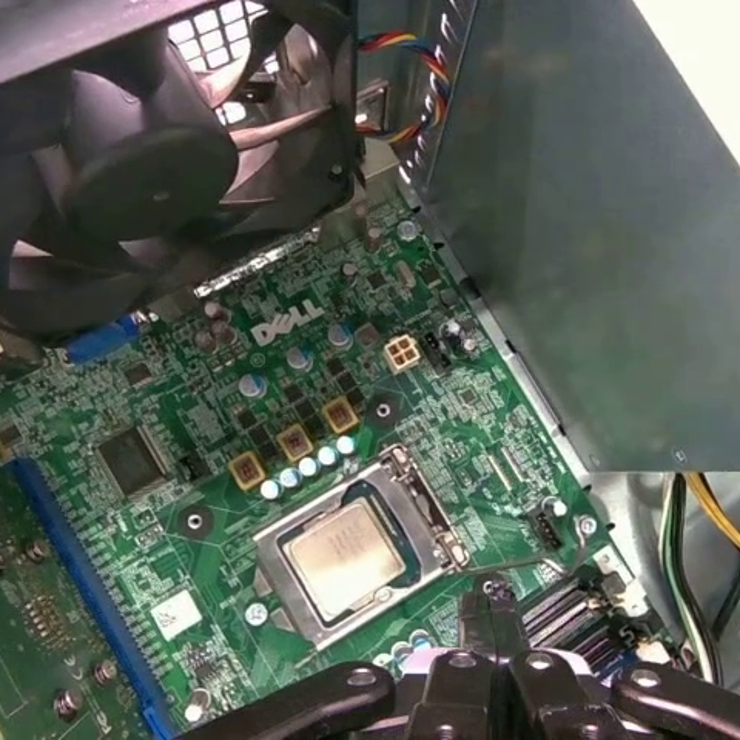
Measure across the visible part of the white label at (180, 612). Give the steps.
True size ≈ 1.4 cm
Edge pixels: (157, 625), (195, 604)
Size in pixels = √((195 − 157)² + (625 − 604)²) = 43 px
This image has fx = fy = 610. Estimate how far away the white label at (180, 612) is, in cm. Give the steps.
Depth = focal length × true size ÷ size in pixels = 610 × 1.4 ÷ 43 = 19.9 cm
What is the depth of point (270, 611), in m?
0.209
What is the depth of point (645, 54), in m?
0.107
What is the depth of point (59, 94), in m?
0.106
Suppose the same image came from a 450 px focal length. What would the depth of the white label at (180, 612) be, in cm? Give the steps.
Depth = focal length × true size ÷ size in pixels = 450 × 1.4 ÷ 43 = 14.7 cm
